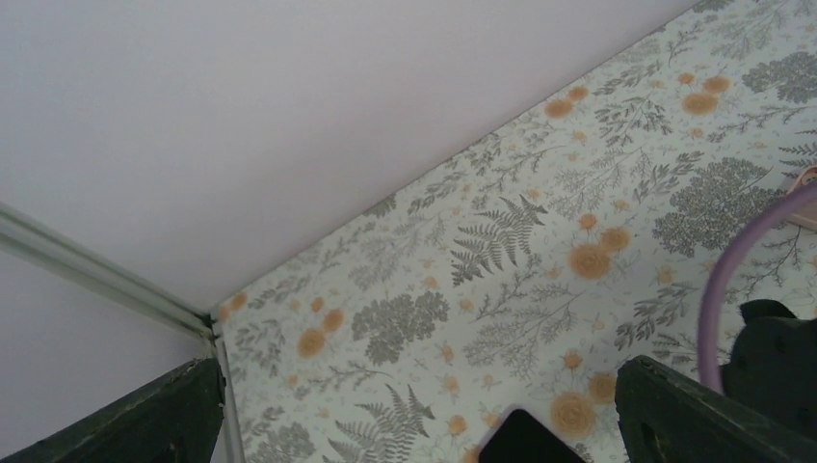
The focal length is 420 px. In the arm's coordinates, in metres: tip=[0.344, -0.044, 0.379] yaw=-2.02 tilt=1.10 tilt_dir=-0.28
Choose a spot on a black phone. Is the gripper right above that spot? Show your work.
Black phone: at (523, 443)
Spot straight below the gripper: below the image
Gap right in the image ~ -0.014 m
Gap up in the image ~ 0.044 m
Image right, in the arm's axes = (cos(yaw), sin(yaw)) = (cos(-2.02), sin(-2.02)) = (-0.434, -0.901)
Image up, in the arm's axes = (-sin(yaw), cos(yaw)) = (0.901, -0.434)
Move = gap right * image right + gap up * image up = -0.014 * (-0.434, -0.901) + 0.044 * (0.901, -0.434) = (0.046, -0.006) m
Goal = tip + move = (0.344, -0.044) + (0.046, -0.006) = (0.390, -0.050) m
Length of the move = sqrt(0.046**2 + (-0.006)**2) = 0.046 m
Lined up (within 0.02 m)? 0.046 >= 0.02, so no
